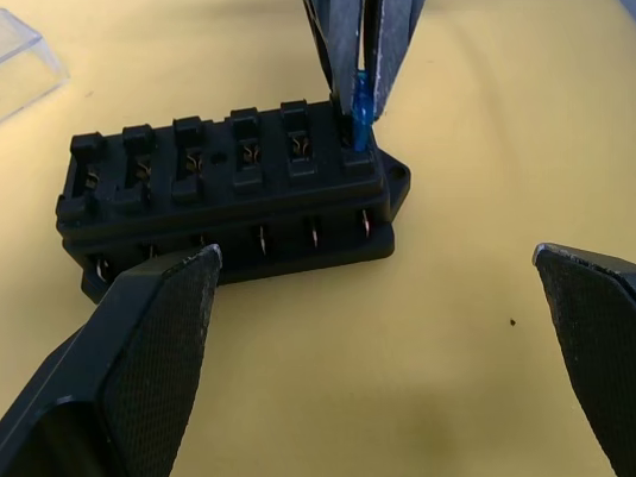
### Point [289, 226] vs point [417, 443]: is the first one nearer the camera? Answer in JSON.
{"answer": false}

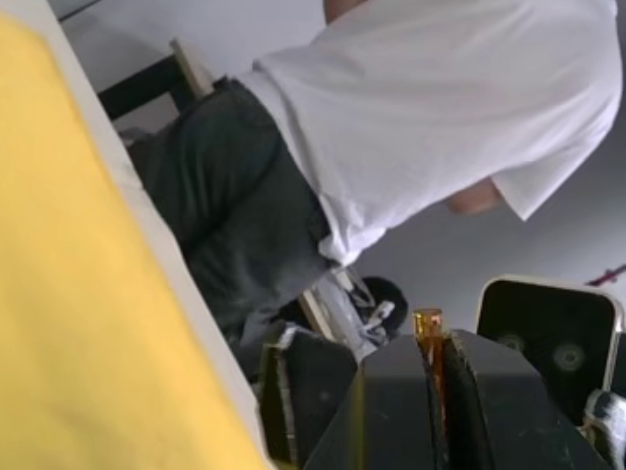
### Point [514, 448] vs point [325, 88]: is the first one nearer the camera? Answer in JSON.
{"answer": true}

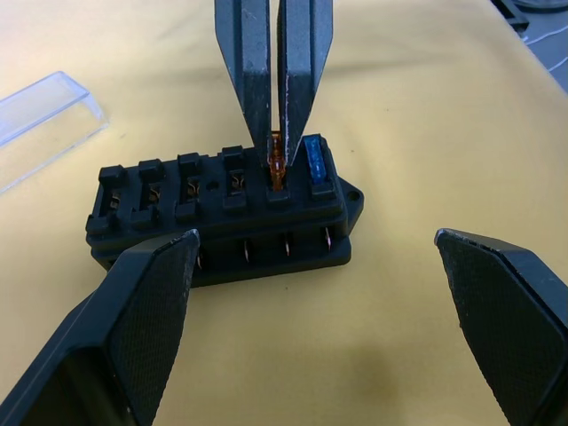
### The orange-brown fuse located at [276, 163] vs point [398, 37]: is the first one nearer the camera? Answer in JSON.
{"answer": true}

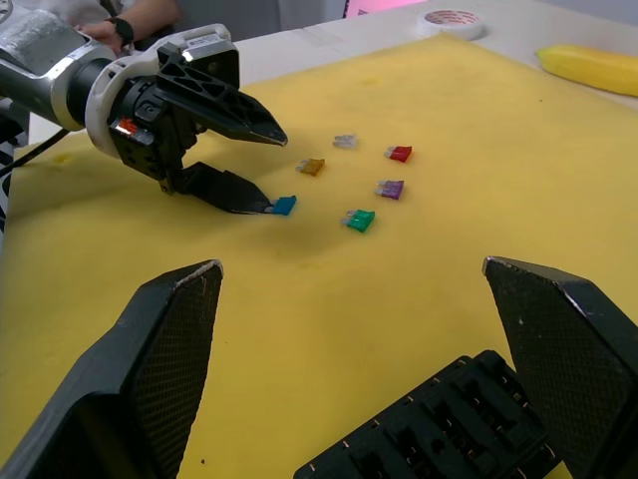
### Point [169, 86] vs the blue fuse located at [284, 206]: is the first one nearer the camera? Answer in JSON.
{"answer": true}

